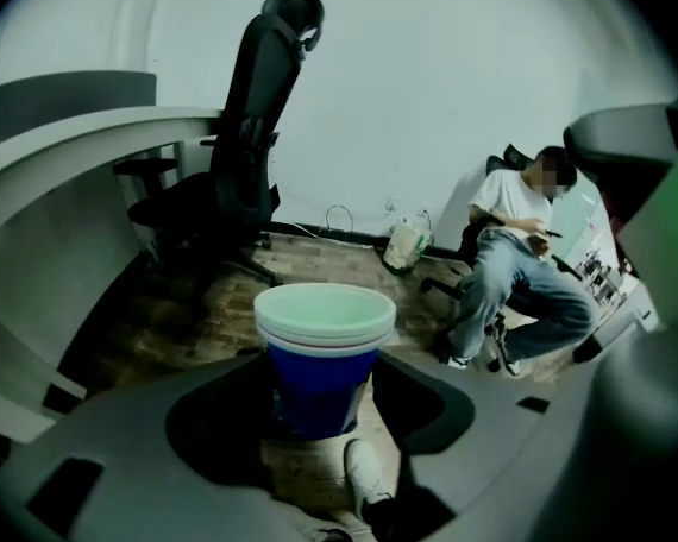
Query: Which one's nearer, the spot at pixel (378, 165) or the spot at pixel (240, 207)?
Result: the spot at pixel (240, 207)
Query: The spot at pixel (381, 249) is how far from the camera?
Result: approx. 55.1 inches
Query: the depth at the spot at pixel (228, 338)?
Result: approx. 25.0 inches
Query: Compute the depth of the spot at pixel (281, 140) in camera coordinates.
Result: approx. 33.6 inches
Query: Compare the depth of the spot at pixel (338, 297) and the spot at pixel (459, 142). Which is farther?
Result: the spot at pixel (459, 142)
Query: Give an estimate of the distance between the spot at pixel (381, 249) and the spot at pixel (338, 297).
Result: approx. 53.2 inches
